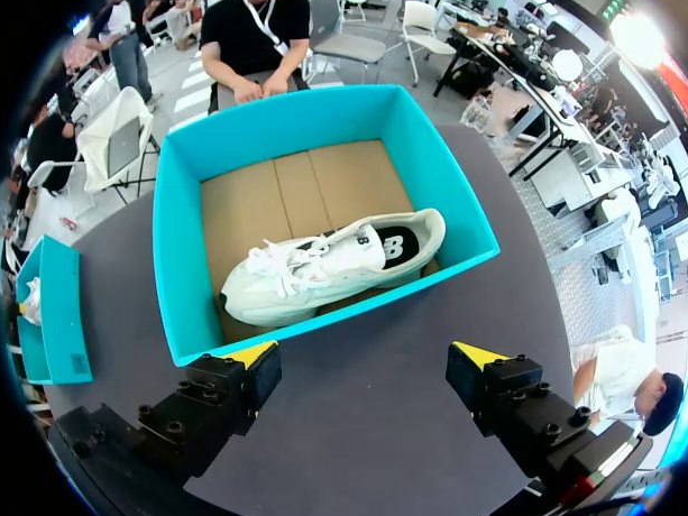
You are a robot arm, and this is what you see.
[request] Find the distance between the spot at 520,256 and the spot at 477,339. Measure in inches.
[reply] 8.4 in
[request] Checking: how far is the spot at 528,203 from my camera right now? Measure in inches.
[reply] 57.4 in
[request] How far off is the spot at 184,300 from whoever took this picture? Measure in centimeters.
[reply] 22.4 cm
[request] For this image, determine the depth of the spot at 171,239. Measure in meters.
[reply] 0.225 m
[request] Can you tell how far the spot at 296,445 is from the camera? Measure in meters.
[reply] 0.270 m
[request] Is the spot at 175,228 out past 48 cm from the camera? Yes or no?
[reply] no
